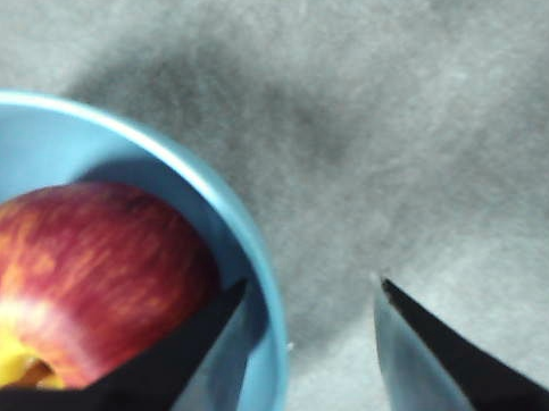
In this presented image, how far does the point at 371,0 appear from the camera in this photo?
0.486ft

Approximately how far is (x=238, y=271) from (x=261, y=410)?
3.8 cm

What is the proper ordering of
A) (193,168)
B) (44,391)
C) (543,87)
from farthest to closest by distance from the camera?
(543,87)
(193,168)
(44,391)

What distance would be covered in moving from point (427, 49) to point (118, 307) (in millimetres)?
110

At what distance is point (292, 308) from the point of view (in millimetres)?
176

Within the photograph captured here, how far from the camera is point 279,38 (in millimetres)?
154

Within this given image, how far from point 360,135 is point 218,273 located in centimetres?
6.0

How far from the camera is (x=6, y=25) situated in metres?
0.16

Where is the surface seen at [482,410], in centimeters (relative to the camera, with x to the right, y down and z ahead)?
(2.9, 2.9, 7.1)

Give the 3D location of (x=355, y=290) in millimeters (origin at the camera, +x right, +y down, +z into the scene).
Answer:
(27, 28, 171)

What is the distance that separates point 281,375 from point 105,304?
4.1 cm

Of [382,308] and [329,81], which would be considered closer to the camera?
[382,308]

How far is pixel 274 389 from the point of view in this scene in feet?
0.40

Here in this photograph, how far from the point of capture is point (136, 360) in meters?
0.09

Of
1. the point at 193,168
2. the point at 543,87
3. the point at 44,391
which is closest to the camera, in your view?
the point at 44,391

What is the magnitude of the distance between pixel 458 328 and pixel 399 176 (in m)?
0.06

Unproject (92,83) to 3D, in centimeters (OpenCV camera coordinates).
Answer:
(-5.6, -3.8, 16.5)

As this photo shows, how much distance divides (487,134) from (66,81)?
13.2cm

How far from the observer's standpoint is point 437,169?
0.16m

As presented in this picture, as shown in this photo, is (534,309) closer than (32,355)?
No

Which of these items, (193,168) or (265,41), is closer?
(193,168)

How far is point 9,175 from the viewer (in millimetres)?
155

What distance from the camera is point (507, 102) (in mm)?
150
